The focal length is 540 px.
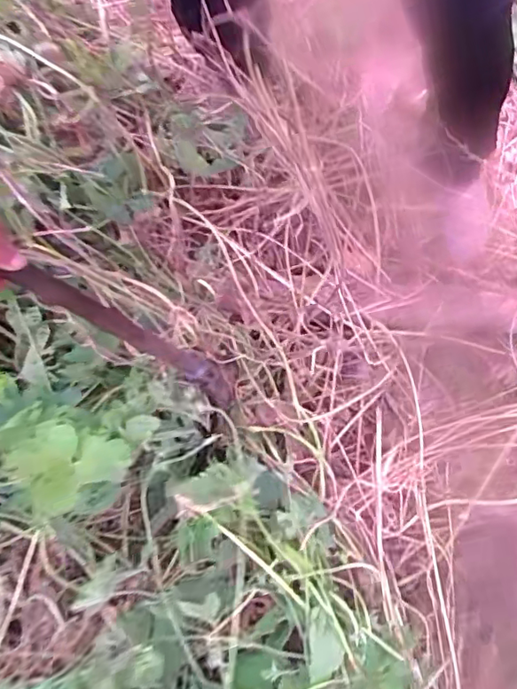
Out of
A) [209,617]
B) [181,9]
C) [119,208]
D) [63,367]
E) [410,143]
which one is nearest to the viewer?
[181,9]

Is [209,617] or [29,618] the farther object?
[29,618]

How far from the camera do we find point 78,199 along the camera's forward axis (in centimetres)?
73.3

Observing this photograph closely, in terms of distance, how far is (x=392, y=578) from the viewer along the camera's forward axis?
1031 millimetres

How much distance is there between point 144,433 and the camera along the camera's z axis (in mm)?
729

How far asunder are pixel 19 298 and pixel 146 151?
27.1 centimetres

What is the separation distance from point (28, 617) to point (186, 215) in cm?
54.1

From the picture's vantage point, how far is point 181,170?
2.866ft

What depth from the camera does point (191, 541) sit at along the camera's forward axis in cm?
70.8

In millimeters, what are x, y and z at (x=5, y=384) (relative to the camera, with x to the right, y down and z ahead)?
(-292, 30, 756)

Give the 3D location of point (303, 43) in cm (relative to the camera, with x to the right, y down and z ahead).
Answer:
(8.7, -57.4, 92.8)

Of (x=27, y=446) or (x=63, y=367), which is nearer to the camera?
(x=27, y=446)

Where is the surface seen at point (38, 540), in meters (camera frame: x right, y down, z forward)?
(-0.253, 0.223, 0.796)

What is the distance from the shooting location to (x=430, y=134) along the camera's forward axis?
93.4 centimetres

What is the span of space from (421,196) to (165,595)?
73.4cm

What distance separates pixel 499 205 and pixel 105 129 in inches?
26.76

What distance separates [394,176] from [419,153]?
0.064 m

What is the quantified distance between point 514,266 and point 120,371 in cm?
69.3

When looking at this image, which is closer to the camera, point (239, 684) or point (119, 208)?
point (119, 208)

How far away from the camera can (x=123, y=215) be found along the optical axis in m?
0.743

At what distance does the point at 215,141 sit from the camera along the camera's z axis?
870 mm

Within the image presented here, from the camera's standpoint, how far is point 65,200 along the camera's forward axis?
0.707 metres

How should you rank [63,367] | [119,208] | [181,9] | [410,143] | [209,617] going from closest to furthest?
[181,9], [209,617], [119,208], [63,367], [410,143]
